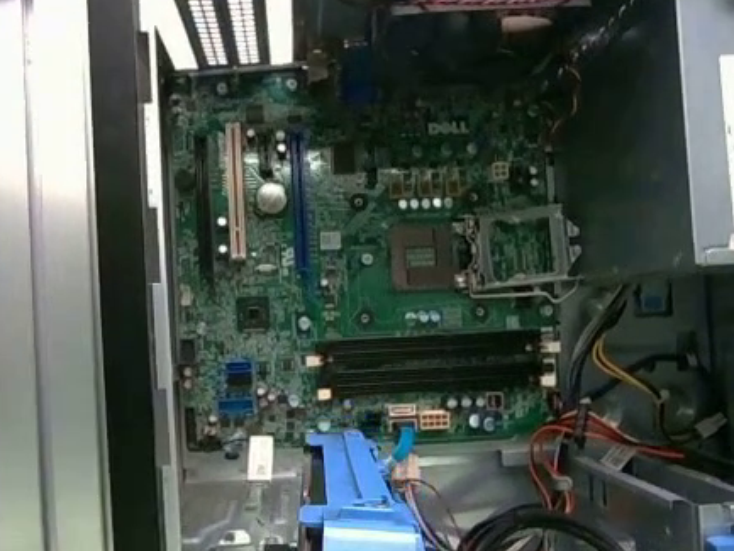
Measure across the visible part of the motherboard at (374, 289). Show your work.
True size ~ 21.6 cm
Edges: (367, 104), (380, 439)
Apparent size = sqrt((380 - 367)**2 + (439 - 104)**2) = 335 px
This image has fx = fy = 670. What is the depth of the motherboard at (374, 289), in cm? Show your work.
Distance from the camera = focal length * true size / apparent size = 670 * 21.6 / 335 = 43.2 cm
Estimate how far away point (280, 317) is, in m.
0.430
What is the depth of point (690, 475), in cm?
37.4
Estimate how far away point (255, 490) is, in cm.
39.6
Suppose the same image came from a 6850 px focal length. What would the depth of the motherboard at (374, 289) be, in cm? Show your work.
Distance from the camera = focal length * true size / apparent size = 6850 * 21.6 / 335 = 441.7 cm
